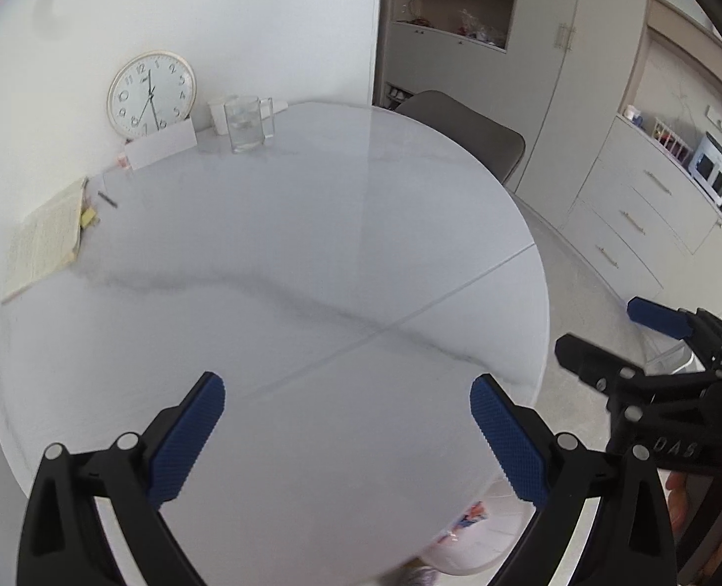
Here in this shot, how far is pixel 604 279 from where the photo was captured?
1402 mm

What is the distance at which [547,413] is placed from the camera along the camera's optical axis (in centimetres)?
98.9

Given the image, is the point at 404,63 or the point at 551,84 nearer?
the point at 551,84

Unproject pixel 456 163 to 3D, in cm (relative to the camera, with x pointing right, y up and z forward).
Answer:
(20.9, 28.0, 59.4)

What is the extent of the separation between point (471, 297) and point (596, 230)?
5.300 ft

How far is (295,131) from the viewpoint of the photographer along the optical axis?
65.1 cm

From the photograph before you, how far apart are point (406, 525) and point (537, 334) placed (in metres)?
0.28

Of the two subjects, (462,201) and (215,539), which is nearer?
(215,539)

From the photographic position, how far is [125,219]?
1.401ft

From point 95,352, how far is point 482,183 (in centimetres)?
71.5

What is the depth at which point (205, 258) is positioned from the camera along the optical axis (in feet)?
1.26

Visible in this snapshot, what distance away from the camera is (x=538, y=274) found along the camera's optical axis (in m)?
0.41

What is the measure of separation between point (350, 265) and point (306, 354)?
0.14m

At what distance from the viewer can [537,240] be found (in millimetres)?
1603

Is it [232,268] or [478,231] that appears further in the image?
[478,231]

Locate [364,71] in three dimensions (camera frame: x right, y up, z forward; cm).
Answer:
(2.4, 76.0, 83.5)

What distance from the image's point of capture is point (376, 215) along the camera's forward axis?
46.1 cm
